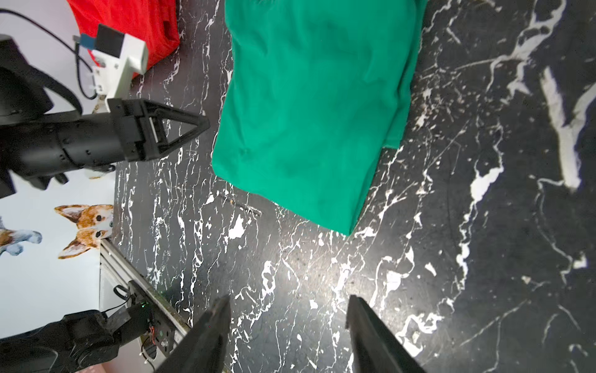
* **required lateral move for the green shirt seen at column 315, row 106:** Right
* **fingertip advance needed to reach the green shirt:** 17 centimeters
